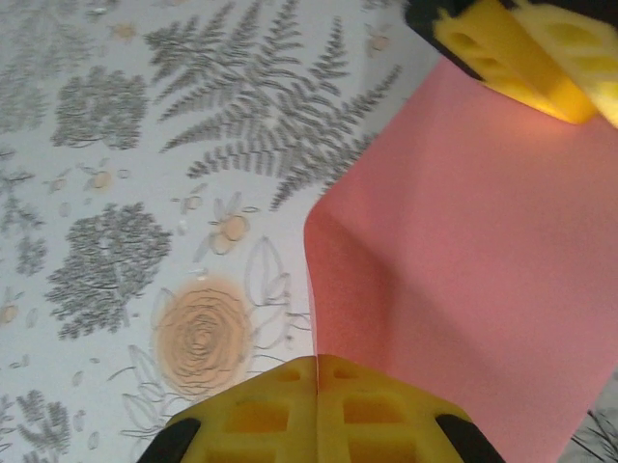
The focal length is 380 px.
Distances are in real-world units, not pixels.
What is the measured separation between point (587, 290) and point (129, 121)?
20.2 centimetres

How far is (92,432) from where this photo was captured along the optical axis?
138 millimetres

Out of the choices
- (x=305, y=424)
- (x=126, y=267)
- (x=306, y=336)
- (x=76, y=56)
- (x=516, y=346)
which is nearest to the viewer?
(x=305, y=424)

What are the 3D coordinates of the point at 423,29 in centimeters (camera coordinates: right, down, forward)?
(3.4, -6.2, 11.4)

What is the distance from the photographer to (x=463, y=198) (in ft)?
0.397

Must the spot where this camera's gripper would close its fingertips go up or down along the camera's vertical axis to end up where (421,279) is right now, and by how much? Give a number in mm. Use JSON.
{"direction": "up", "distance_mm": 20}

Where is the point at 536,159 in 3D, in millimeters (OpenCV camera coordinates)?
(70, -22, 116)

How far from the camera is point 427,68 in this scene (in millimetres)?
150

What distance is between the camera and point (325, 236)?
0.449 ft

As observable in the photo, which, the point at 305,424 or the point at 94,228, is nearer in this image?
the point at 305,424

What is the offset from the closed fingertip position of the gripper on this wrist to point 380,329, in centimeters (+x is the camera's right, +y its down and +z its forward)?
(2.0, -0.5, 2.3)

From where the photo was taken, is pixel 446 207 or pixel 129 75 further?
pixel 129 75

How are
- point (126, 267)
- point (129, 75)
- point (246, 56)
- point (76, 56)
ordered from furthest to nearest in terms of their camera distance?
point (76, 56) > point (129, 75) > point (246, 56) > point (126, 267)

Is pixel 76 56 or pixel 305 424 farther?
pixel 76 56

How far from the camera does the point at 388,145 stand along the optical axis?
0.462ft

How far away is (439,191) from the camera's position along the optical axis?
4.92 inches

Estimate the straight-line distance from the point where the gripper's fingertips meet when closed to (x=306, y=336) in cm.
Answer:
3.5

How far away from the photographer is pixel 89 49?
0.722ft

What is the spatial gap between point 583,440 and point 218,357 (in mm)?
111

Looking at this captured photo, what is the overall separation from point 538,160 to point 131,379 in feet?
0.525

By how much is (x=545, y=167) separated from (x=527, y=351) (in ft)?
0.182

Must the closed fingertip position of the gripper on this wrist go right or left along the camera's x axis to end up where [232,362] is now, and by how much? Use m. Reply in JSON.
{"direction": "left", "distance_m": 0.029}

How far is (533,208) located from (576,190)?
0.041ft

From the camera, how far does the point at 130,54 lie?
0.681 ft

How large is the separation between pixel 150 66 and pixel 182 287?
12.7 cm

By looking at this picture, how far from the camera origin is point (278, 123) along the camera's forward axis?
162 millimetres

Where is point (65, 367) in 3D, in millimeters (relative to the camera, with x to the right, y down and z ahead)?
(-100, 55, 151)
